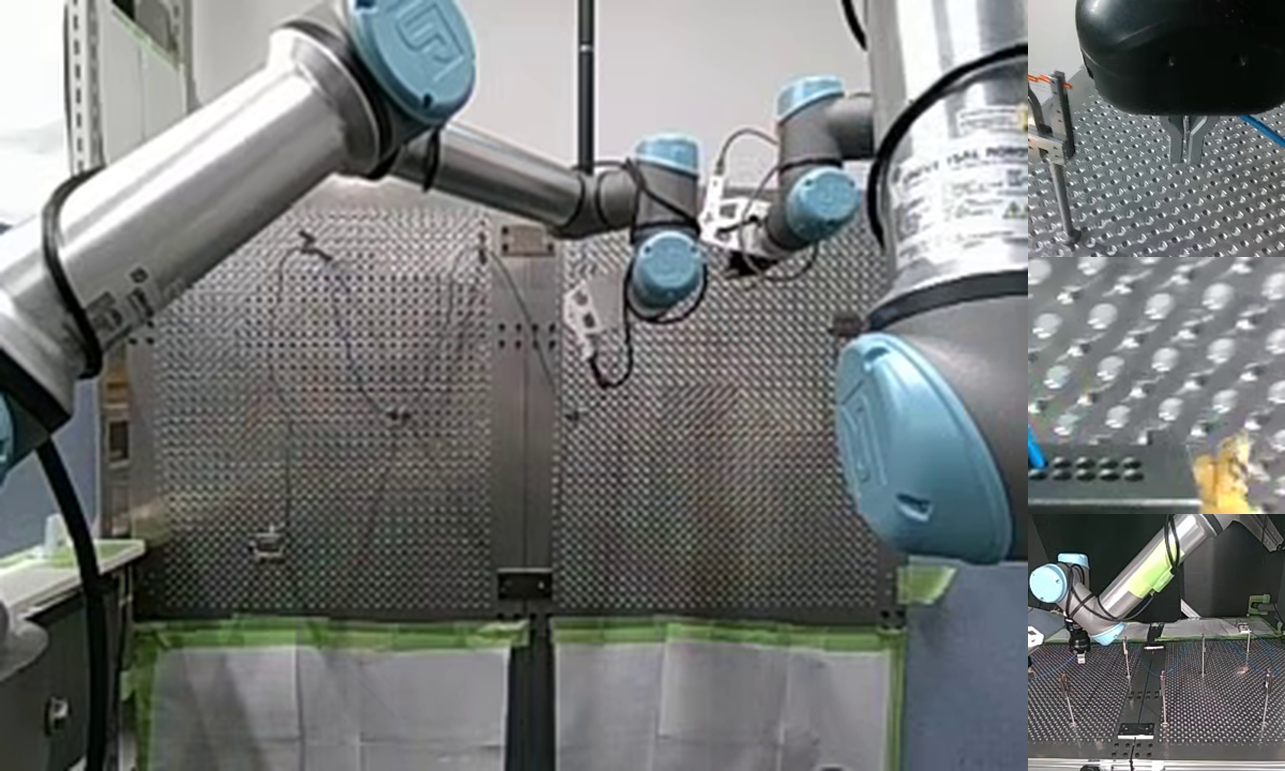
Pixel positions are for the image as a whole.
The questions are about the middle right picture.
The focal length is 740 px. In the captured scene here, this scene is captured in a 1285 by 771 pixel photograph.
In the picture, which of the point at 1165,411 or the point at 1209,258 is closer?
the point at 1209,258

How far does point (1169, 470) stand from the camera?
0.121 meters

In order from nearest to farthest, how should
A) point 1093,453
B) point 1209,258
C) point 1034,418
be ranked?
1. point 1093,453
2. point 1209,258
3. point 1034,418

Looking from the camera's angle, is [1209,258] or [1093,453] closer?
[1093,453]

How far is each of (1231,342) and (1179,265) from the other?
1.34 inches

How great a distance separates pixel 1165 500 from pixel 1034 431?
17.6cm

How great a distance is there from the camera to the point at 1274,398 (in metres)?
0.282

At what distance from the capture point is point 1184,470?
12.1cm

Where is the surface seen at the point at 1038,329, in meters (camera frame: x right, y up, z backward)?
(-0.042, 0.020, -0.266)

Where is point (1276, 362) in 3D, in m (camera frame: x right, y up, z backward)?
(0.043, 0.008, -0.276)

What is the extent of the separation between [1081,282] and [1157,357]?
0.039 metres

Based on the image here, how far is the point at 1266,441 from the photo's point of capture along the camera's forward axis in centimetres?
28.9

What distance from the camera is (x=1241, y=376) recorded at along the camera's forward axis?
0.277 metres

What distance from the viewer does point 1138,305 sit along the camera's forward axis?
264 mm

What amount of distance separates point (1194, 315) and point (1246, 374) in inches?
1.18

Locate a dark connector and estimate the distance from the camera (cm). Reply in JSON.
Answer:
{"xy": [1056, 488], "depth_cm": 11.5}

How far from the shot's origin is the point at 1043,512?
0.112m

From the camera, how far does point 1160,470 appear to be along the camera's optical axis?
0.396 ft
